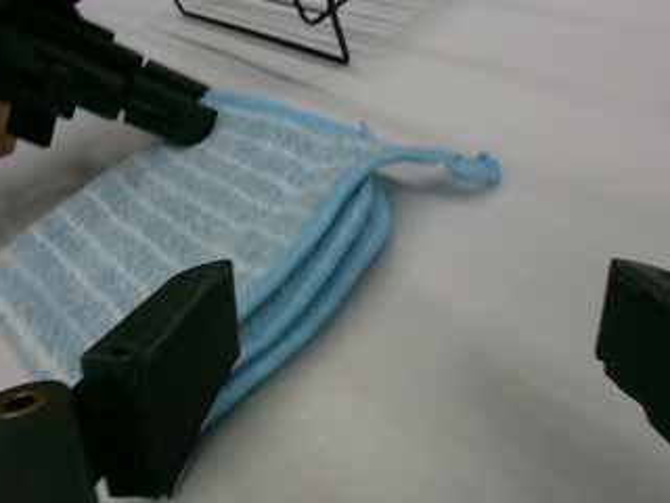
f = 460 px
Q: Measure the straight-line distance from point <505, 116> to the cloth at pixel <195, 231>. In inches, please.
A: 6.0 inches
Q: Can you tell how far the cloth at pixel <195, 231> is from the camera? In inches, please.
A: 7.8 inches
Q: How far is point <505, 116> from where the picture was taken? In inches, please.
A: 8.3 inches
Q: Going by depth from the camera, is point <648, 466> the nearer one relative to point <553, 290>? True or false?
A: true
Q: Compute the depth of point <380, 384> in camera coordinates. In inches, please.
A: 6.0 inches
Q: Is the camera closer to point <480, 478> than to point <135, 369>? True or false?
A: false
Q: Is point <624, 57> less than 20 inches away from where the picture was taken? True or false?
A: true
